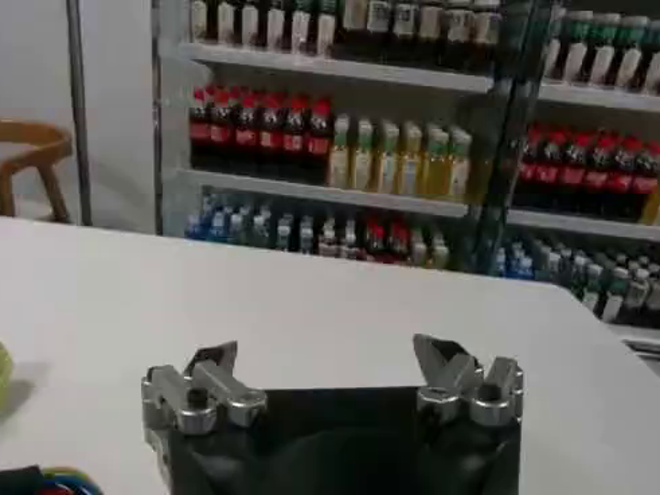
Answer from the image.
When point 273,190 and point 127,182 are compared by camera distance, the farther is point 127,182.
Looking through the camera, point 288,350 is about 1.4 feet away.
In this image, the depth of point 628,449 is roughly 1.2 feet.
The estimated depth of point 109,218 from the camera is 6.7 feet.
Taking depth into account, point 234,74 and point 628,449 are 5.1 feet apart.
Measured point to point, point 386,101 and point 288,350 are 4.4 feet apart.
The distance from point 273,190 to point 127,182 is 3.2 feet.
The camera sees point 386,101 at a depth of 5.2 feet.
